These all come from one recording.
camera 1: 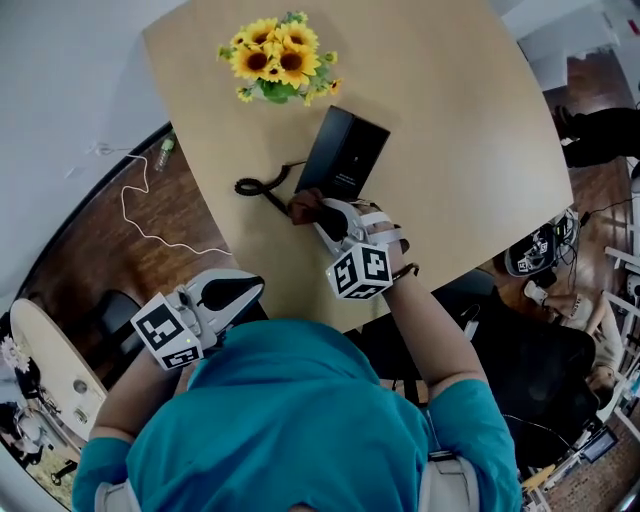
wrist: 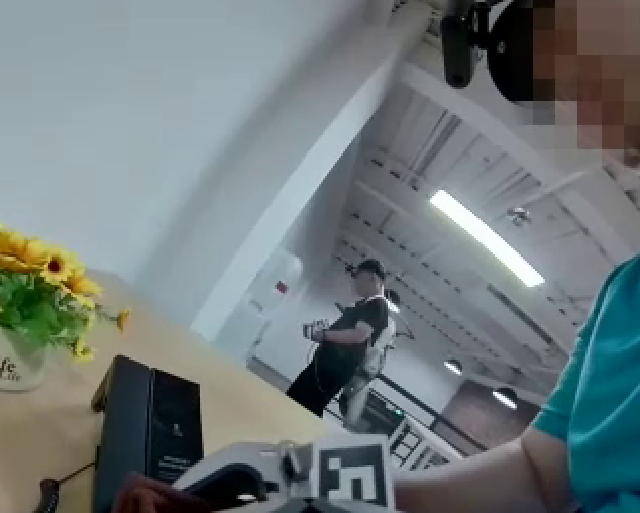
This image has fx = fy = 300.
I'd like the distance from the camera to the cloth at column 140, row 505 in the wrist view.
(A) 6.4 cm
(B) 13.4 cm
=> (B) 13.4 cm
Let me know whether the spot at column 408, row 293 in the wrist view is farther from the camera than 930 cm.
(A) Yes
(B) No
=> (B) No
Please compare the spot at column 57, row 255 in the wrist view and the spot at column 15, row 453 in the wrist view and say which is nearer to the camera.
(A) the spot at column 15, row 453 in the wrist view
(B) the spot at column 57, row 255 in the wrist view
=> (A) the spot at column 15, row 453 in the wrist view
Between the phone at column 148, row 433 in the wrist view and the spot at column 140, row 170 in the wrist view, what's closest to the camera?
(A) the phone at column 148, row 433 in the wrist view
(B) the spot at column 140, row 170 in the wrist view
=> (A) the phone at column 148, row 433 in the wrist view
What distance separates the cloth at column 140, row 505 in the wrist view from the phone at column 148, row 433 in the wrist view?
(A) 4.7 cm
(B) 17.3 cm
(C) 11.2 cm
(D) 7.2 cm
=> (C) 11.2 cm
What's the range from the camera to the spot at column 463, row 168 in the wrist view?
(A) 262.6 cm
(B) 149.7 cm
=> (A) 262.6 cm
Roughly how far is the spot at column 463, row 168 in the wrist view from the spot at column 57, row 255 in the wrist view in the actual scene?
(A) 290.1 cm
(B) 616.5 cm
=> (A) 290.1 cm
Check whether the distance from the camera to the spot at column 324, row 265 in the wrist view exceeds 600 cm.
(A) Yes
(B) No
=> (B) No
